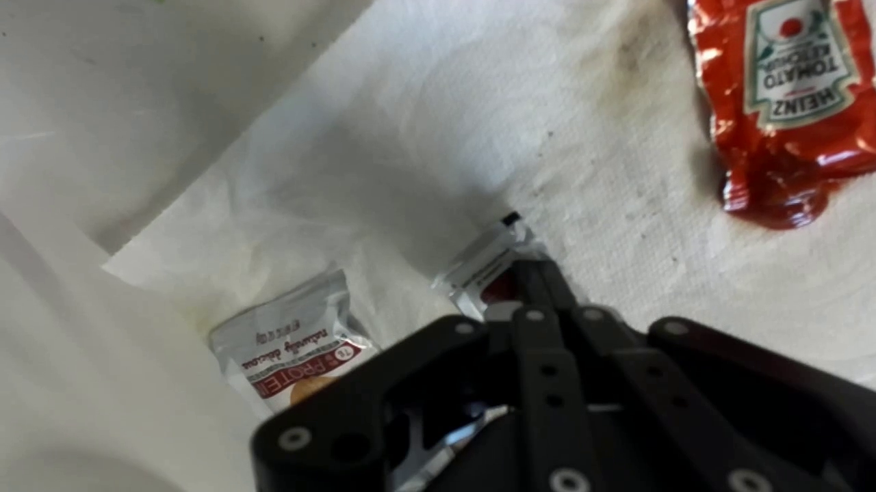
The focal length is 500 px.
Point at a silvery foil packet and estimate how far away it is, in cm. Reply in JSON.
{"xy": [291, 341], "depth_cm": 18.6}
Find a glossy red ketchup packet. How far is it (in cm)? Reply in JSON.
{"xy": [793, 82], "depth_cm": 13.3}
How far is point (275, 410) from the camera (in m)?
0.201
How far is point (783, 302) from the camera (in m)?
0.157
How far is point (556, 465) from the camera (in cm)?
7.1
